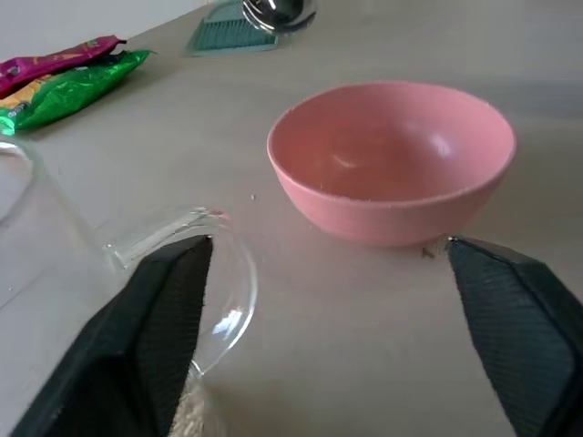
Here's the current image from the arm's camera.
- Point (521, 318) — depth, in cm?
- 6.9 cm
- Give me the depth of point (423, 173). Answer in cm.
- 23.1 cm
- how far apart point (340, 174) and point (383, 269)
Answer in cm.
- 7.0 cm
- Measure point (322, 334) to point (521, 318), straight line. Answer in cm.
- 11.3 cm
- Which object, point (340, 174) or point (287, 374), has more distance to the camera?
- point (340, 174)
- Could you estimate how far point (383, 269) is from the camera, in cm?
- 19.6 cm
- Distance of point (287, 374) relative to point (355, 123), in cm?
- 16.8 cm
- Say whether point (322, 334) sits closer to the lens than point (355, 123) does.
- yes
